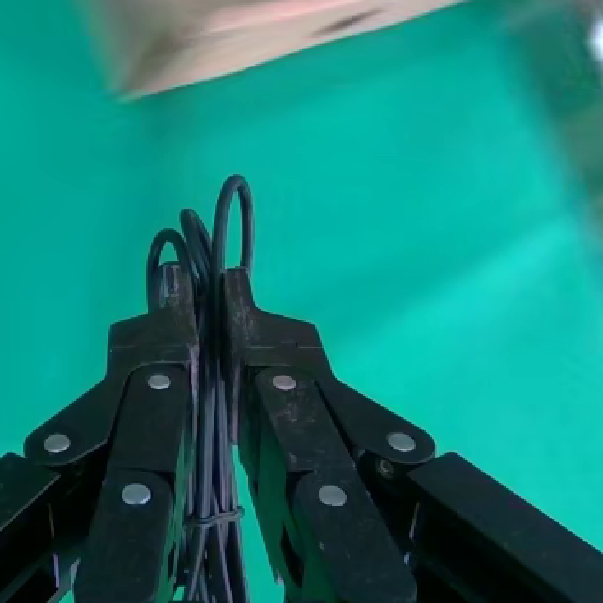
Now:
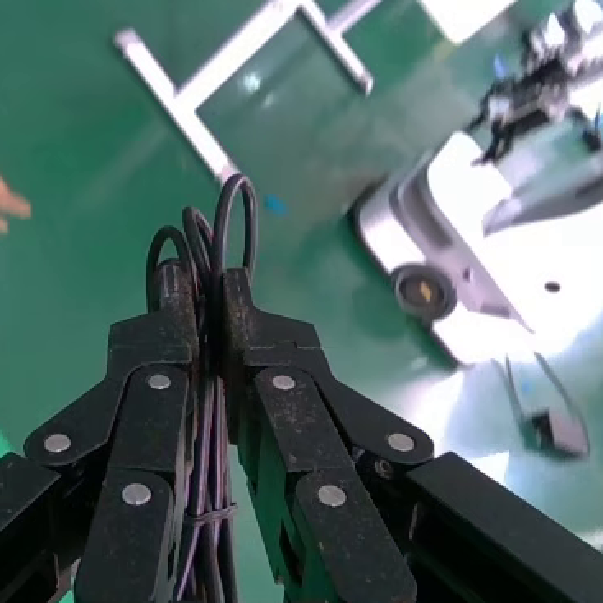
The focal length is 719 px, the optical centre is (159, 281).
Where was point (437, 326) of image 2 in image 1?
out of view
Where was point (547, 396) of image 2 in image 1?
out of view
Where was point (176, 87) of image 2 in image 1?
out of view
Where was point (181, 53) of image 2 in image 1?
out of view
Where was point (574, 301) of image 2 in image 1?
out of view
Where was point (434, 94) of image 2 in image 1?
out of view
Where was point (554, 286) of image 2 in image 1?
out of view
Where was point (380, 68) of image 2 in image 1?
out of view
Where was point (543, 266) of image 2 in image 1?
out of view
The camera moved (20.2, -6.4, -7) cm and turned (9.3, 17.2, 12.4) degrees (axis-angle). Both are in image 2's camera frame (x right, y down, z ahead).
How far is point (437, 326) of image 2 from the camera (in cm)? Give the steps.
Same point in image 1: out of view, so can't triangulate
Estimated depth ≈ 198.6 cm
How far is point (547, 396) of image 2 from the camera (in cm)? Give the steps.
Same point in image 1: out of view, so can't triangulate
Estimated depth ≈ 235.4 cm
